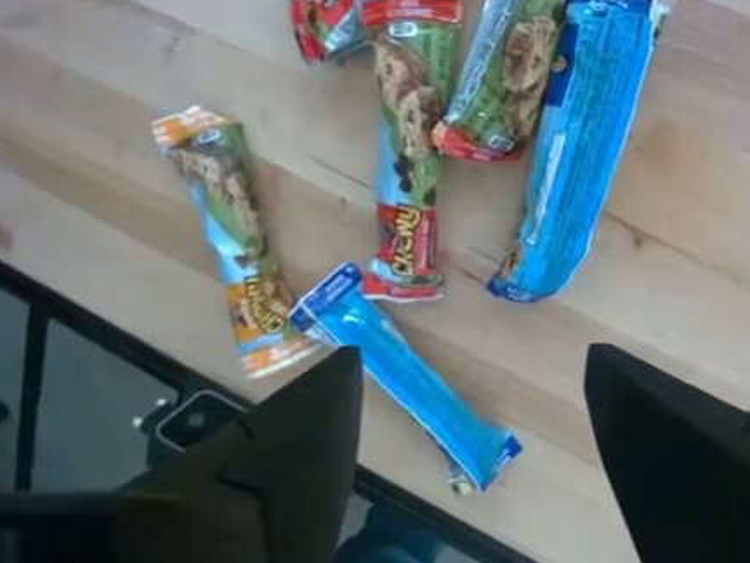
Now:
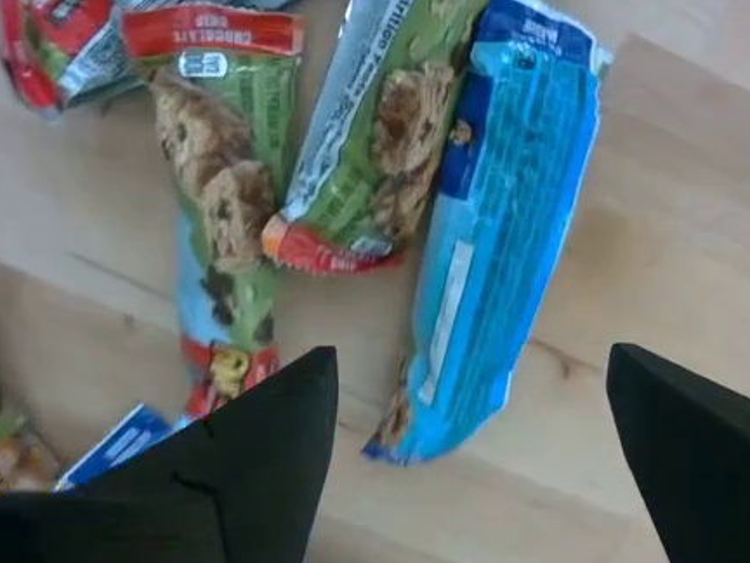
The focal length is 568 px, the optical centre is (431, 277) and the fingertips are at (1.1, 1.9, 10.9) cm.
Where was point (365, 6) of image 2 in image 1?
out of view
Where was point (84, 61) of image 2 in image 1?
[337, 31]
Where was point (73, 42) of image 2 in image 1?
[333, 20]
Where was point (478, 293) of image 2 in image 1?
[567, 169]
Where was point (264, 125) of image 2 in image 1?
[437, 65]
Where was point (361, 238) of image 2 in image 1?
[494, 136]
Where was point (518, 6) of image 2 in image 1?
out of view
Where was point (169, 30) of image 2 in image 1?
[385, 10]
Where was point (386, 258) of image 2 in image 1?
[509, 152]
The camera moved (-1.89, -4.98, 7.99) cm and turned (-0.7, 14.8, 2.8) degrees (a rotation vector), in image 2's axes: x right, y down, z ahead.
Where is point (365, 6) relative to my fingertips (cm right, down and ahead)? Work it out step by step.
Same point in image 1: out of view, so can't triangulate
Depth ≈ 13.6 cm
Right of the camera = (x - centre x) · depth / focal length = (365 - 431) · 13.6 / 568 = -1.6 cm
Down from the camera = (y - centre y) · depth / focal length = (6 - 277) · 13.6 / 568 = -6.5 cm
Offset = (right, down, depth) - fingertips = (-1.6, -6.5, 13.6) - (1.1, 1.9, 10.9) = (-2.7, -8.4, 2.7) cm
Would the fingertips close on that exact spot? no
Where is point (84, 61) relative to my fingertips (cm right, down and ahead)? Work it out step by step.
Same point in image 1: (337, 31)
Lens distortion: small
Corrected for the turn = (337, 31) rotated by (0.7, -14.8, -2.8) degrees = (161, 10)
Parallax in x = 161 - 84 = 77 px
Pixels from centre = 161 - 431 = -270 px
Depth = (focal length · move right - pixels from centre · move ahead) / parallax = (568 · (-1.89) - (-270) · 7.99) / 77 = (-1073.52 - (-2157.3)) / 77 = 1083.78 / 77 = 14.1 cm
Right of the camera ≈ -8.7 cm
Down from the camera ≈ -5.5 cm
Offset = (right, down, depth) - fingertips = (-8.7, -5.5, 14.1) - (1.1, 1.9, 10.9) = (-9.8, -7.4, 3.2) cm
Would the fingertips close on that exact spot? no
